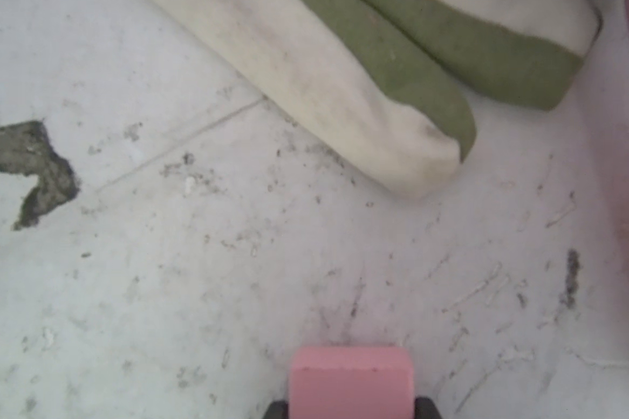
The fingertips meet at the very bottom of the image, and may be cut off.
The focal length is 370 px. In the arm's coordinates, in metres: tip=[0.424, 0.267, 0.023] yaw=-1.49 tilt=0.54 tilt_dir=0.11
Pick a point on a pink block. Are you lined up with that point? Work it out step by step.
Pink block: at (351, 386)
Where the gripper would land: (344, 418)
Gap right in the picture ~ 0.002 m
Gap up in the picture ~ 0.010 m
Picture right, in the arm's axes = (cos(yaw), sin(yaw)) = (cos(-1.49), sin(-1.49)) = (0.081, -0.997)
Picture up, in the arm's axes = (-sin(yaw), cos(yaw)) = (0.997, 0.081)
Move = gap right * picture right + gap up * picture up = 0.002 * (0.081, -0.997) + 0.010 * (0.997, 0.081) = (0.010, -0.001) m
New position = tip + move = (0.424, 0.267) + (0.010, -0.001) = (0.434, 0.266) m
Distance to move = sqrt(0.010**2 + (-0.001)**2) = 0.010 m
Lined up (within 0.02 m)? 0.010 < 0.02, so yes
